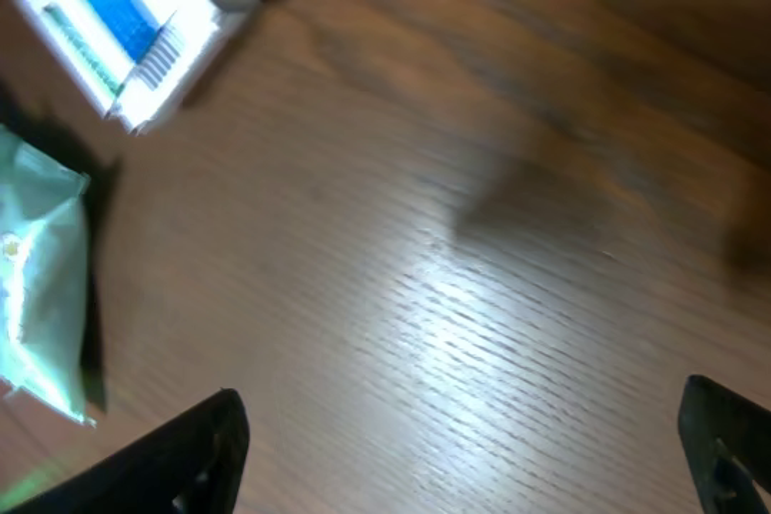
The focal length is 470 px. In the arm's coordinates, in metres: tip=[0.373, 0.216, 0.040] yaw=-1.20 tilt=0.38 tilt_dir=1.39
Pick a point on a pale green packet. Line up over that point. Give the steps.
Pale green packet: pixel (43, 219)
Going straight down, the gripper lands at: (506, 332)
Error right in the image ~ -0.163 m
Error up in the image ~ 0.030 m
Image right, in the arm's axes = (cos(yaw), sin(yaw)) = (cos(-1.20), sin(-1.20)) = (0.362, -0.932)
Image up, in the arm's axes = (-sin(yaw), cos(yaw)) = (0.932, 0.362)
Move = error right * image right + error up * image up = -0.163 * (0.362, -0.932) + 0.030 * (0.932, 0.362) = (-0.031, 0.163) m
New position = tip + move = (0.373, 0.216) + (-0.031, 0.163) = (0.342, 0.379) m
Length of the move = sqrt((-0.031)**2 + 0.163**2) = 0.166 m
Lined up before moving (within 0.02 m)? 0.166 >= 0.02, so no
